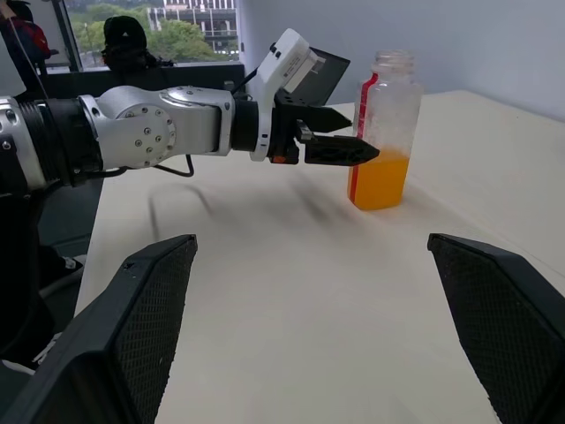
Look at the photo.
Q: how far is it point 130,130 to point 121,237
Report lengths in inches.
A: 4.6 inches
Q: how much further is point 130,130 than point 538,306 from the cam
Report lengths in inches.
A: 8.6 inches
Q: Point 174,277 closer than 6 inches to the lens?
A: yes
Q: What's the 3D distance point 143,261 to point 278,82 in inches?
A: 10.9 inches
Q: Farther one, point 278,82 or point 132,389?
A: point 278,82
